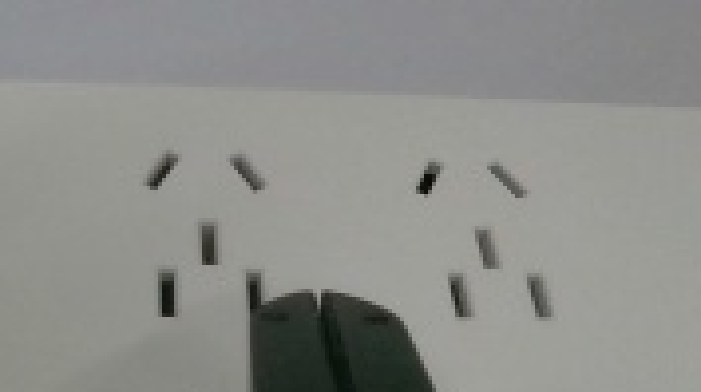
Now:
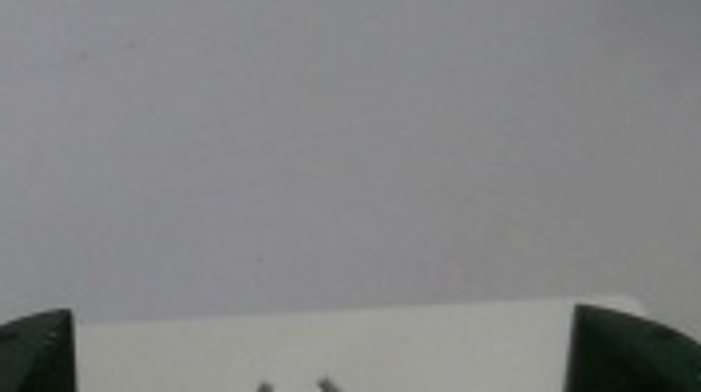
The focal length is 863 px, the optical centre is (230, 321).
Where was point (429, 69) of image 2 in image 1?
out of view
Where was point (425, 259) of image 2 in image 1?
[581, 76]
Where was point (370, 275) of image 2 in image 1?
[522, 86]
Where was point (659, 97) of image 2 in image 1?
out of view
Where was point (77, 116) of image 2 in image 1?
out of view
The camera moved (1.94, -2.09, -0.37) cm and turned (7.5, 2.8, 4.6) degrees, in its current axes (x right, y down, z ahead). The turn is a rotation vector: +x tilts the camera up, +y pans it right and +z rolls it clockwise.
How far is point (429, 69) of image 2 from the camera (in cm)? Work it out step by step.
In image 1: out of view, so can't triangulate
Depth by eye ≈ 26.6 cm
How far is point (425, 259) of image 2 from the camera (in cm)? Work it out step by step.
In image 1: (581, 76)
Lens distortion: small
Without the rotation = (581, 76) rotated by (-7.5, -2.8, -4.6) degrees = (508, 173)
Disparity in y = 173 − 259 = -86 px
Pixels from centre = 173 − 321 = -148 px
Depth = (focal length × move down − pixels from centre × move ahead) ÷ disparity = (863 × (-2.09) − (-148) × (-0.37)) ÷ (-86) = (-1803.67 − 54.76) ÷ (-86) = -1858.43 ÷ (-86) = 21.6 cm
